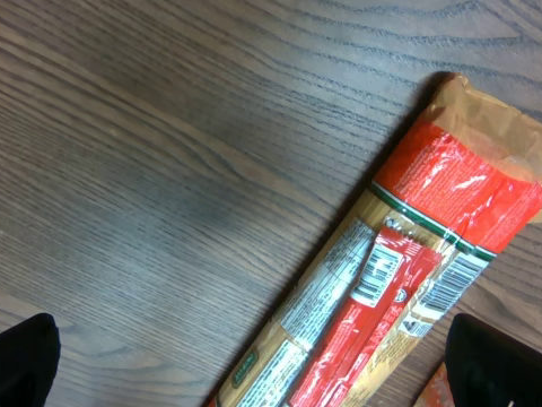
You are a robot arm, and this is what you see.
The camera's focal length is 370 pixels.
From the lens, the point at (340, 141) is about 21.2 cm away.
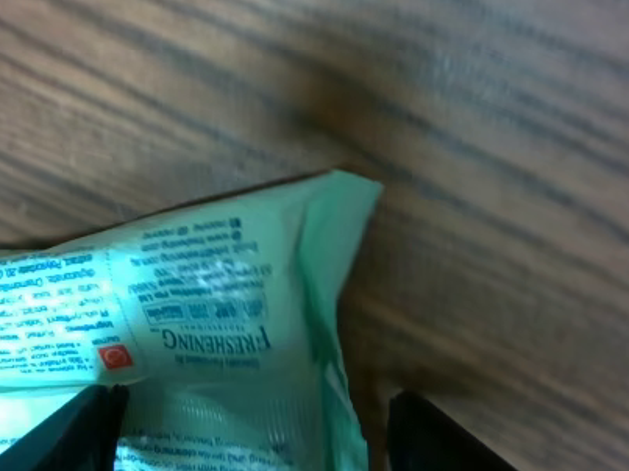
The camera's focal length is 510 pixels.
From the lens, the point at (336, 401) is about 10.4 cm away.
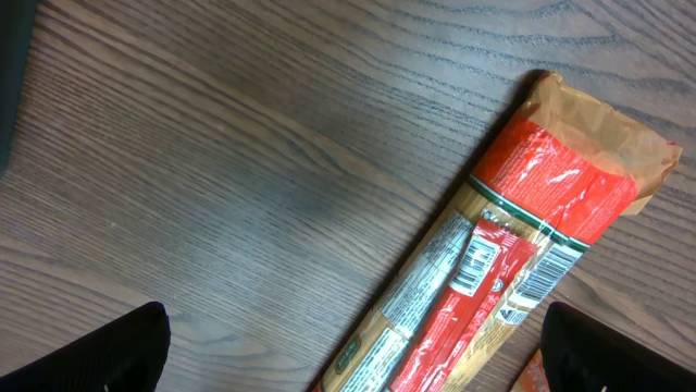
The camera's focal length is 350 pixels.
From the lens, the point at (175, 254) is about 23.7 cm away.
